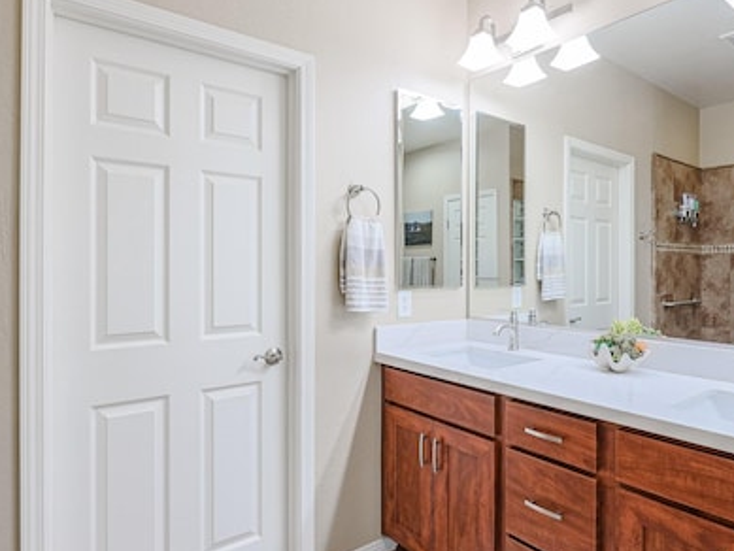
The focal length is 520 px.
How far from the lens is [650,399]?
133 cm

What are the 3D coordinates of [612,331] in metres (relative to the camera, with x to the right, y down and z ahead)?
(0.89, 0.20, 1.77)

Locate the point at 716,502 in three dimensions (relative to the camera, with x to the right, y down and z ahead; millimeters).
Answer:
(762, 496, 1047)

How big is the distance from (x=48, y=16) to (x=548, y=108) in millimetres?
1740

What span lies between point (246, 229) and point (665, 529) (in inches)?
61.4

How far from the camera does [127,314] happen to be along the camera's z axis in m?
1.73

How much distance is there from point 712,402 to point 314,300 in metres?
1.36

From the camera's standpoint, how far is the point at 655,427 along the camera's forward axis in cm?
115

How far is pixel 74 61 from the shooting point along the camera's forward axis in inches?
64.3

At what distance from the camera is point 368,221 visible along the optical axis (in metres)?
2.07

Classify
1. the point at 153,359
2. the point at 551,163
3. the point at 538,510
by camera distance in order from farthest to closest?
1. the point at 551,163
2. the point at 153,359
3. the point at 538,510

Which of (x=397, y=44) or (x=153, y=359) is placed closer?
(x=153, y=359)

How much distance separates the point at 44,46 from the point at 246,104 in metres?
0.59

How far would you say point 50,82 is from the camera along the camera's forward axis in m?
1.57

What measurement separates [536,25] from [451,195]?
2.58 feet

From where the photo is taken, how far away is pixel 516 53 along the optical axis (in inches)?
86.2

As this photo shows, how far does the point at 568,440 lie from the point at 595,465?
9 cm

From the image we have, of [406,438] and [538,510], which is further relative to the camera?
[406,438]

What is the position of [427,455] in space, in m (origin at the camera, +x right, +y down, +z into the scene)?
(0.23, 0.66, 1.89)

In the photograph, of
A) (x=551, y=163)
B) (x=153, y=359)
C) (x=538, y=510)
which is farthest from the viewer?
(x=551, y=163)

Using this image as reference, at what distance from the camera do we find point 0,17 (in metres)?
1.48

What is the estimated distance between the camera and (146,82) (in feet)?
5.71
